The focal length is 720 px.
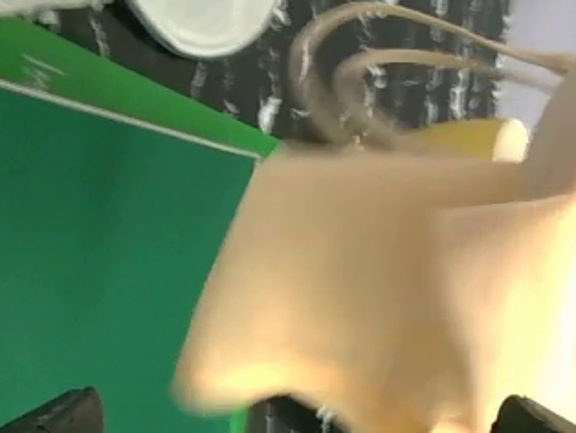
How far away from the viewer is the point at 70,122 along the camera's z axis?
0.33m

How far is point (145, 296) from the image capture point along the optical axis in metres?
0.37

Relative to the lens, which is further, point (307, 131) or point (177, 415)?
point (307, 131)

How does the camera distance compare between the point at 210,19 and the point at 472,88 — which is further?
the point at 472,88

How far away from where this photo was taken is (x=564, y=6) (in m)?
0.88

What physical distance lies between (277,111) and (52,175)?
23.7cm

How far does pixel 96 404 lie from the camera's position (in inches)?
5.62

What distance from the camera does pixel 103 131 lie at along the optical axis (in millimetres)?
344

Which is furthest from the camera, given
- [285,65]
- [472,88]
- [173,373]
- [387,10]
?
[472,88]

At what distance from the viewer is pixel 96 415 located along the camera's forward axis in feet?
0.47

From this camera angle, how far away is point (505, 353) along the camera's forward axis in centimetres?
16.8

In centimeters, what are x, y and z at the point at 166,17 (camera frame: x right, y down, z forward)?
(-6.9, -11.2, 42.8)

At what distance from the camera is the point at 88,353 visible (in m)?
0.34

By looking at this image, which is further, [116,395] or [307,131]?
[307,131]

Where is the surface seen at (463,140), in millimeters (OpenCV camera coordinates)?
(147, -63, 606)

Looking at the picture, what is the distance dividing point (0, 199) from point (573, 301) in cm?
22.7

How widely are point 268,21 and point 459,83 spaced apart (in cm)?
29.9

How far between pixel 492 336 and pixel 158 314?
0.796ft

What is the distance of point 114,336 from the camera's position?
0.35 meters

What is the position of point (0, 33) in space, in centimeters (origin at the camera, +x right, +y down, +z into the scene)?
(-12.2, -7.7, 32.0)

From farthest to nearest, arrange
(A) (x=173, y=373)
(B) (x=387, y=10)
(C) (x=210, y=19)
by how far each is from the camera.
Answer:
(B) (x=387, y=10) → (C) (x=210, y=19) → (A) (x=173, y=373)

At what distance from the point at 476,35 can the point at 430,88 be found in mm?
107
